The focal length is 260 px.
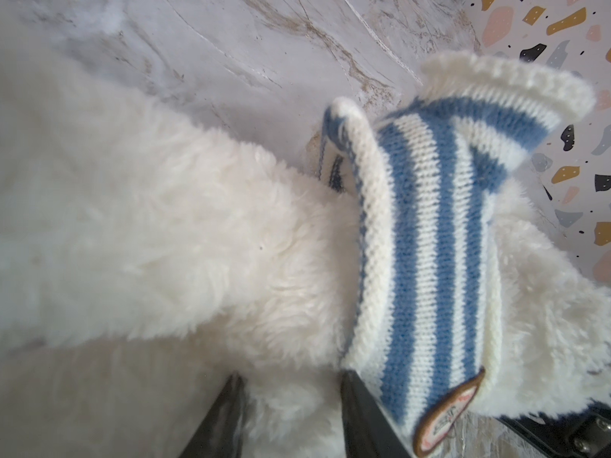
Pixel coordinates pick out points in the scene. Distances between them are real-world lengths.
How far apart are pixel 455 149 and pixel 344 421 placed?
91mm

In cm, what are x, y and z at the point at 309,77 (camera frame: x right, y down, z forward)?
(0.3, -12.5, 23.5)

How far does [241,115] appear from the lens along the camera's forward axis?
0.602 feet

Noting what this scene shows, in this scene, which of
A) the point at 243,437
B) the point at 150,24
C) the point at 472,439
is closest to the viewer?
the point at 243,437

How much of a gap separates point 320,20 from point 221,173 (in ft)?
0.857

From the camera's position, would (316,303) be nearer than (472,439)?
Yes

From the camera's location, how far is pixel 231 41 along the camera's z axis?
0.199 metres

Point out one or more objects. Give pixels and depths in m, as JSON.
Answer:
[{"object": "badge", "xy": [447, 412], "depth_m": 0.098}]

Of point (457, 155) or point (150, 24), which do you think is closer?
point (457, 155)

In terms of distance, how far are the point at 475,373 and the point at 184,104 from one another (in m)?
0.202

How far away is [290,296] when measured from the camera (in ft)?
0.310

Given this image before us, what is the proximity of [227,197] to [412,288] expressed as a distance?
2.73 inches

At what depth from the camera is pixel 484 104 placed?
0.092 m

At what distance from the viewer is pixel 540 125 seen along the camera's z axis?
91 mm

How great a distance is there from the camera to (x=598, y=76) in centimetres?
48.9

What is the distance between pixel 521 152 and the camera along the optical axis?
9.5 centimetres

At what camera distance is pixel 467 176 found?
0.093 m

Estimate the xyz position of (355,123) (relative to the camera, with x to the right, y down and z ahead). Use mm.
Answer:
(16, -31, 84)
